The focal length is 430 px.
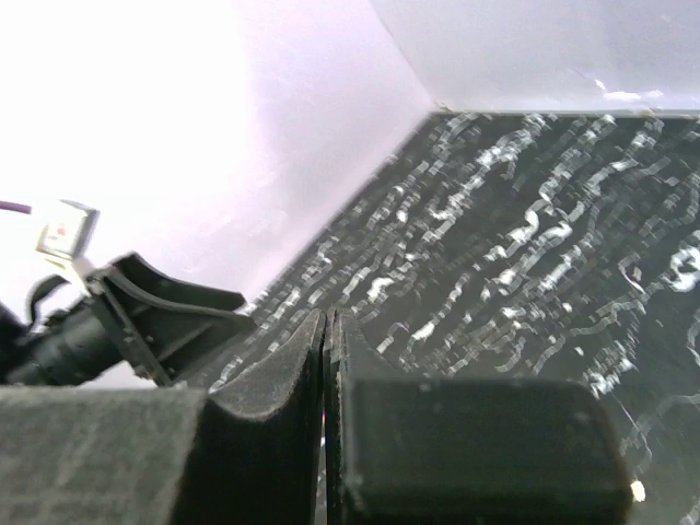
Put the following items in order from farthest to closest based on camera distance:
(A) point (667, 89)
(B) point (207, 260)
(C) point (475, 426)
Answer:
1. (B) point (207, 260)
2. (A) point (667, 89)
3. (C) point (475, 426)

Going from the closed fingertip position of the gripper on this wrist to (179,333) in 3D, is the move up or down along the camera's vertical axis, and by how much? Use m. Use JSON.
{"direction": "down", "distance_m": 0.035}

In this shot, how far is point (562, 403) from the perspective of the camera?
3.4 centimetres

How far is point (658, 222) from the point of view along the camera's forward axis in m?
0.40

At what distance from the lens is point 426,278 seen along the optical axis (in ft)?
1.81

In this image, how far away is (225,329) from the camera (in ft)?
1.14

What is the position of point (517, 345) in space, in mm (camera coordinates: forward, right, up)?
(411, 160, -75)

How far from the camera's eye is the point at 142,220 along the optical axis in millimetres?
719

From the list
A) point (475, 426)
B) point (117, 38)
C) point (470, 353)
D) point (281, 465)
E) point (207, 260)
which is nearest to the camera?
point (475, 426)

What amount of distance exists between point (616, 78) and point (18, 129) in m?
0.81

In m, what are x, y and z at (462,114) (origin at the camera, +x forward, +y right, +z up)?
(0.773, 0.201, 0.274)

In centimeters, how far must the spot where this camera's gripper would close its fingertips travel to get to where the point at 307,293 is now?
56.1

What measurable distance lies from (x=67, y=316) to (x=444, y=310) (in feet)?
1.22

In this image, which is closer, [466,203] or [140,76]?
[466,203]

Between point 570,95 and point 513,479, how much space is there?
26.72 inches

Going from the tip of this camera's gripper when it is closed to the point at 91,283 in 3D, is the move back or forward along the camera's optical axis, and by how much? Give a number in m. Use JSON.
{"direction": "forward", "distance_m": 0.170}

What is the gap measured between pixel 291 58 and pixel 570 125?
1.514 feet

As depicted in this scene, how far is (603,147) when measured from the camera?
508 mm

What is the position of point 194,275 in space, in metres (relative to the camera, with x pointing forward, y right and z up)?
(0.782, -0.285, -0.015)

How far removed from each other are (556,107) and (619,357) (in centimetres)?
40.9

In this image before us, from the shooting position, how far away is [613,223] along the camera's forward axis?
0.43 metres

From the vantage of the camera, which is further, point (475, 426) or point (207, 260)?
point (207, 260)

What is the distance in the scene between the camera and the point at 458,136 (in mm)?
732

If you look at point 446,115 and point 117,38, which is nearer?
point 117,38

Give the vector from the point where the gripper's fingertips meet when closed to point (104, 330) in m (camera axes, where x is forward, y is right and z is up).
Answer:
(0.184, -0.185, -0.033)

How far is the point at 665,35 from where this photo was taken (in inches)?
17.63

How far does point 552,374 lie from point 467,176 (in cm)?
35.2
